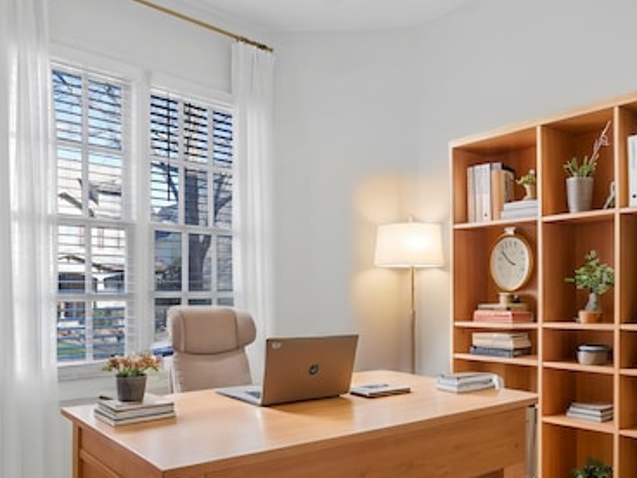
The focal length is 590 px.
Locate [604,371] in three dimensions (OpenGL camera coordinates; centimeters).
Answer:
(126, -59, -265)

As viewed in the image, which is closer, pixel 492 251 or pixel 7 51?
pixel 7 51

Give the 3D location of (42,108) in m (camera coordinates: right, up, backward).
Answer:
(-1.33, 0.63, -2.81)

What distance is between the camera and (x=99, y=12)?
3187 millimetres

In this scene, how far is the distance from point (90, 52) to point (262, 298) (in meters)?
1.69

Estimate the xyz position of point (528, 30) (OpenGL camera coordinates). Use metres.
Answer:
(1.17, 1.16, -3.49)

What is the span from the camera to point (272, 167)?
381 centimetres

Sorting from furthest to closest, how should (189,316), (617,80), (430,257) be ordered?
(430,257) → (617,80) → (189,316)

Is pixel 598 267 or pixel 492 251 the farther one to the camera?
pixel 492 251

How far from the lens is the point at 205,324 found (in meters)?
2.65

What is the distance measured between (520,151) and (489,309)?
0.92 metres

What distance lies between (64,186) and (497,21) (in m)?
2.66

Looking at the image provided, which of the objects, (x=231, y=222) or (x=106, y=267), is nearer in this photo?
(x=106, y=267)

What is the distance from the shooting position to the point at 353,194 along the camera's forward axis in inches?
159

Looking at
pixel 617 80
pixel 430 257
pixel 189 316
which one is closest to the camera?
pixel 189 316

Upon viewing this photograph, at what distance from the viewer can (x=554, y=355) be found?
2.96m

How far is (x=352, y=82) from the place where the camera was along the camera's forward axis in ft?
13.5

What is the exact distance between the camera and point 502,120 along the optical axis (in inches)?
141

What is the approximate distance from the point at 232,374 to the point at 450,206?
1666 millimetres

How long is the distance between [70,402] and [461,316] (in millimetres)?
2171

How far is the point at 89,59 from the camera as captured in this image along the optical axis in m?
3.12

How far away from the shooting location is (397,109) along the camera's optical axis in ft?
13.5

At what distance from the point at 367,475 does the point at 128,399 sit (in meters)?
0.73
